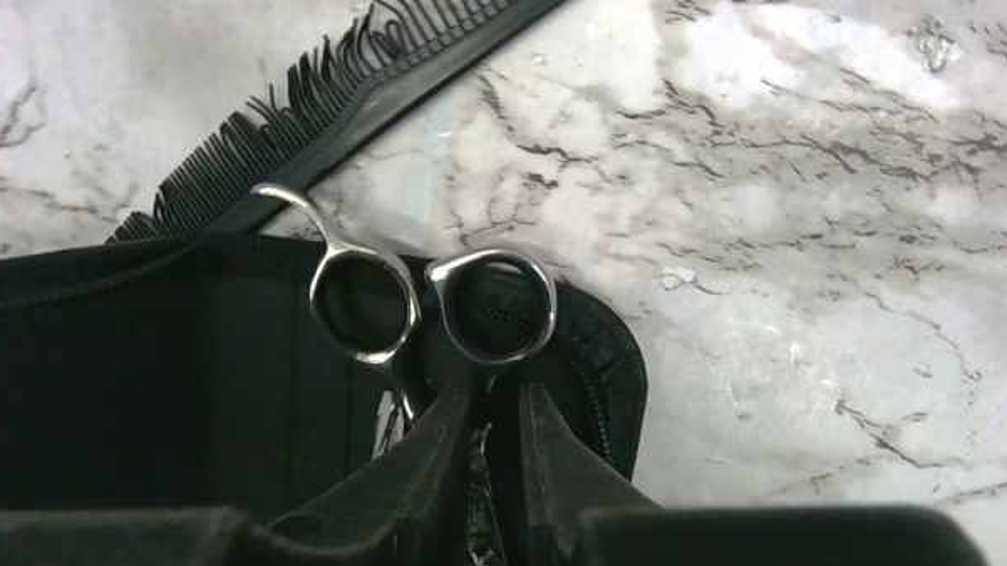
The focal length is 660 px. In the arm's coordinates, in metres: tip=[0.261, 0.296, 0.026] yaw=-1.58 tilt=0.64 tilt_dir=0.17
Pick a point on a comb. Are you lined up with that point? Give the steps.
Comb: pixel (434, 22)
Where the gripper would land, going straight down: (500, 387)
Offset right in the picture ≈ -0.013 m
Offset up in the picture ≈ 0.081 m
Picture right, in the arm's axes = (cos(yaw), sin(yaw)) = (cos(-1.58), sin(-1.58)) = (-0.009, -1.000)
Picture up, in the arm's axes = (-sin(yaw), cos(yaw)) = (1.000, -0.009)
Move = offset right × picture right + offset up × picture up = -0.013 × (-0.009, -1.000) + 0.081 × (1.000, -0.009) = (0.081, 0.012) m
Goal = tip + move = (0.261, 0.296) + (0.081, 0.012) = (0.342, 0.308) m
Length of the move = √(0.081² + 0.012²) = 0.082 m
Lined up (within 0.02 m)? 0.082 ≥ 0.02, so no
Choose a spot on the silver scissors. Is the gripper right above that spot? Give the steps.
Silver scissors: pixel (444, 273)
Where the gripper would land, going straight down: (500, 387)
Offset right in the picture ≈ -0.011 m
Offset up in the picture ≈ 0.027 m
Picture right, in the arm's axes = (cos(yaw), sin(yaw)) = (cos(-1.58), sin(-1.58)) = (-0.009, -1.000)
Picture up, in the arm's axes = (-sin(yaw), cos(yaw)) = (1.000, -0.009)
Move = offset right × picture right + offset up × picture up = -0.011 × (-0.009, -1.000) + 0.027 × (1.000, -0.009) = (0.027, 0.011) m
Goal = tip + move = (0.261, 0.296) + (0.027, 0.011) = (0.288, 0.307) m
Length of the move = √(0.027² + 0.011²) = 0.029 m
Lined up (within 0.02 m)? 0.029 ≥ 0.02, so no
